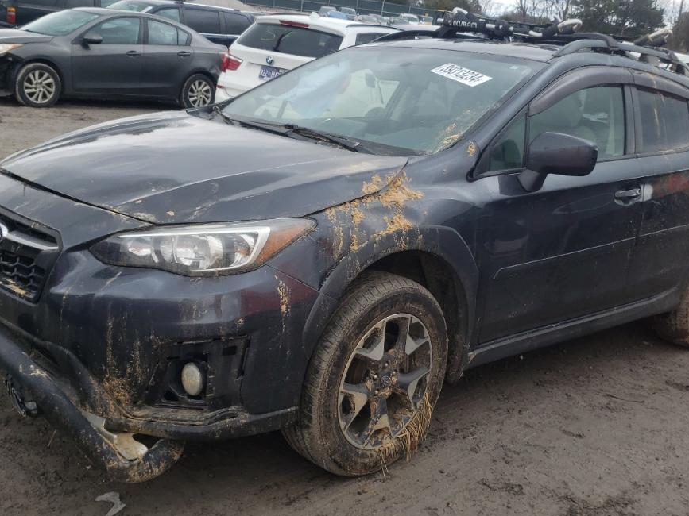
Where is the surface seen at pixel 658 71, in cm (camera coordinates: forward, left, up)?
(490, -181, 108)

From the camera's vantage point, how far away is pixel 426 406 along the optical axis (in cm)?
361

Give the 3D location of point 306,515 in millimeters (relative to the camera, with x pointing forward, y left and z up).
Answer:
(3188, 144, -977)

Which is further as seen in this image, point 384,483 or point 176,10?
point 176,10

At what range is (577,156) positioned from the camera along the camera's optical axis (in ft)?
11.7

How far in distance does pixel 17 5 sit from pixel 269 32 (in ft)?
27.8

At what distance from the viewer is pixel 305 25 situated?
10.1m

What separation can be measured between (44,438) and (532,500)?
202 centimetres

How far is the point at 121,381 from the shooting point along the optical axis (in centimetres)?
278

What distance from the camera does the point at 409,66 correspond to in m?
4.34

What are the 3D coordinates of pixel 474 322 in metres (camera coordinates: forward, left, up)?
(3.73, -0.57, -0.29)

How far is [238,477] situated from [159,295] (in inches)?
40.1

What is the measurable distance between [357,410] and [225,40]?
50.6 feet

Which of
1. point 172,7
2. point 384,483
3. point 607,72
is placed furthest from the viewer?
point 172,7

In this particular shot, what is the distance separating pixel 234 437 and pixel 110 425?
1.35 feet

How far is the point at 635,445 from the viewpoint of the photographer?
159 inches

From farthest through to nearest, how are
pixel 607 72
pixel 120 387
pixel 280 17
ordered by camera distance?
pixel 280 17 → pixel 607 72 → pixel 120 387

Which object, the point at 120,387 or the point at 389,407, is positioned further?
the point at 389,407

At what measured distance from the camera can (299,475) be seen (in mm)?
3478

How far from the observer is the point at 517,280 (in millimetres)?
3839

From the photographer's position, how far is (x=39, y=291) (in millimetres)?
2926

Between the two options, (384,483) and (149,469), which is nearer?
(149,469)

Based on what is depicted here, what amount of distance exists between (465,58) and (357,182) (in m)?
1.37
